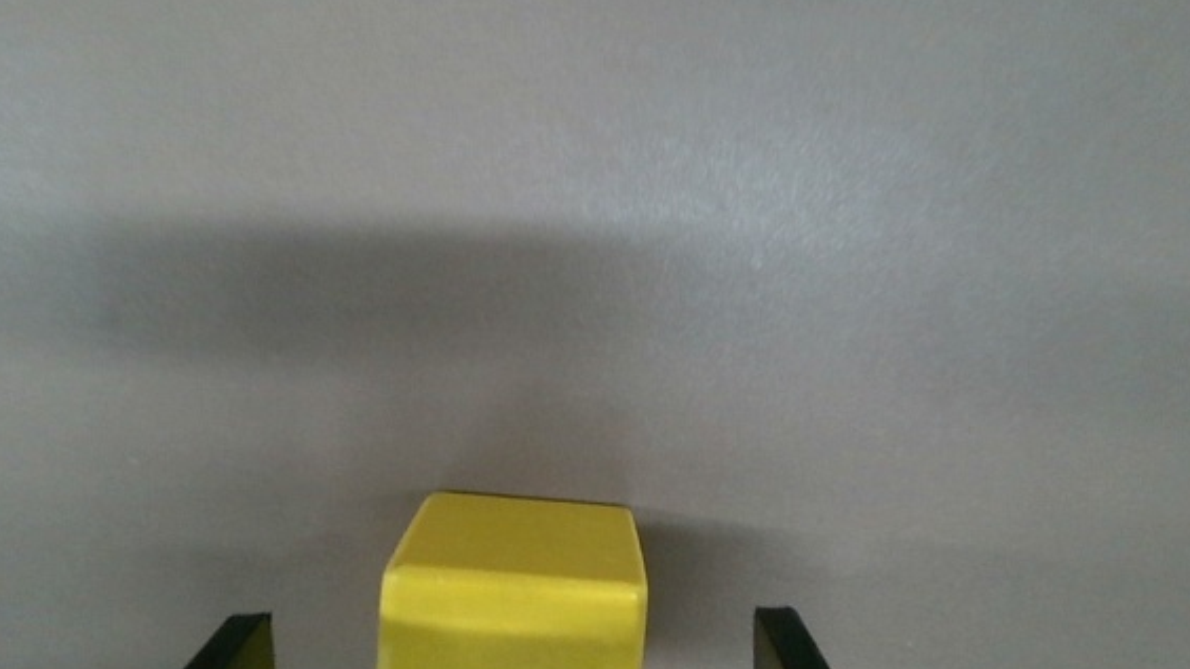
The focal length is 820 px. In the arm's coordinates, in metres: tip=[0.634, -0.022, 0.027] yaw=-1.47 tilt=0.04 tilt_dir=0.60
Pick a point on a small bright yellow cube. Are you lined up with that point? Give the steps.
Small bright yellow cube: at (513, 598)
Spot straight below the gripper: (514, 625)
Error right in the picture ~ 0.001 m
Error up in the picture ~ 0.010 m
Picture right, in the arm's axes = (cos(yaw), sin(yaw)) = (cos(-1.47), sin(-1.47)) = (0.101, -0.995)
Picture up, in the arm's axes = (-sin(yaw), cos(yaw)) = (0.995, 0.101)
Move = error right * picture right + error up * picture up = 0.001 * (0.101, -0.995) + 0.010 * (0.995, 0.101) = (0.010, 0.000) m
New position = tip + move = (0.634, -0.022) + (0.010, 0.000) = (0.644, -0.022) m
Length of the move = sqrt(0.010**2 + 0.000**2) = 0.010 m
Lined up (within 0.02 m)? 0.010 < 0.02, so yes
